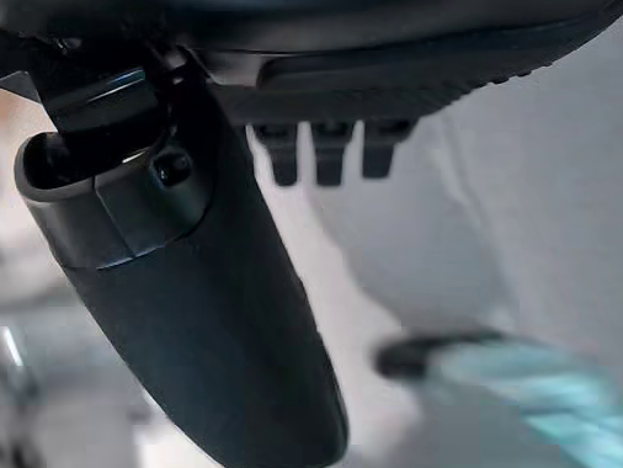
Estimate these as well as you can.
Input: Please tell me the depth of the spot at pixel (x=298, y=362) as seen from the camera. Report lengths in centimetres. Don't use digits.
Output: eight centimetres
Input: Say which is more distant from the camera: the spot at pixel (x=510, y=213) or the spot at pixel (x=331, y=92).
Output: the spot at pixel (x=510, y=213)
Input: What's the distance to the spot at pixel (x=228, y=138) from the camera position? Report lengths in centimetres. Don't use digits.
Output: seven centimetres
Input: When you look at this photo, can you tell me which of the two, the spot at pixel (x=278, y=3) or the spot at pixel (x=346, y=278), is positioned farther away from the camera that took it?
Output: the spot at pixel (x=346, y=278)
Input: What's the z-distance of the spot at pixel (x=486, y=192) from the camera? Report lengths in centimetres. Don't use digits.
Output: fifty-four centimetres
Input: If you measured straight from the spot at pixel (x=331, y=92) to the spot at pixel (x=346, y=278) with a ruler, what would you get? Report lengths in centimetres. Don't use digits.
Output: fifty-three centimetres
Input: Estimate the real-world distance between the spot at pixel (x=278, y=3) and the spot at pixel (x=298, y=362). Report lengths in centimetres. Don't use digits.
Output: six centimetres
